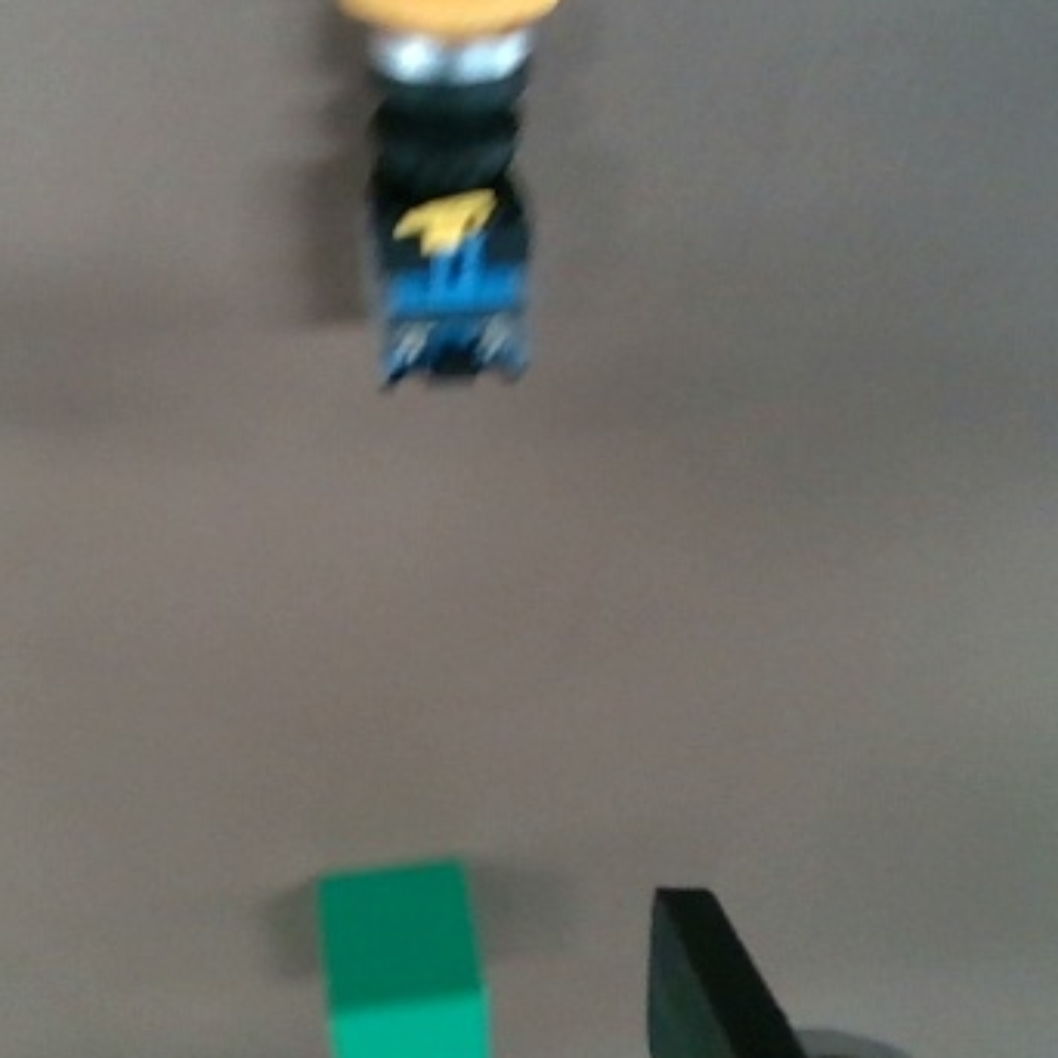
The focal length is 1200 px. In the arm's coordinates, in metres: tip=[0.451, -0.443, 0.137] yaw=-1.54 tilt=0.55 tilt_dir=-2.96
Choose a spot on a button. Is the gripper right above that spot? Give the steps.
Button: pixel (443, 165)
Spot straight below the gripper: (268, 397)
Error right in the picture ≈ 0.035 m
Error up in the picture ≈ 0.067 m
Picture right, in the arm's axes = (cos(yaw), sin(yaw)) = (cos(-1.54), sin(-1.54)) = (0.031, -1.000)
Picture up, in the arm's axes = (-sin(yaw), cos(yaw)) = (1.000, 0.031)
Move = error right × picture right + error up × picture up = 0.035 × (0.031, -1.000) + 0.067 × (1.000, 0.031) = (0.068, -0.033) m
Target = tip + move = (0.451, -0.443) + (0.068, -0.033) = (0.519, -0.476) m
Length of the move = √(0.068² + (-0.033)²) = 0.076 m
Lined up (within 0.02 m)? 0.076 ≥ 0.02, so no
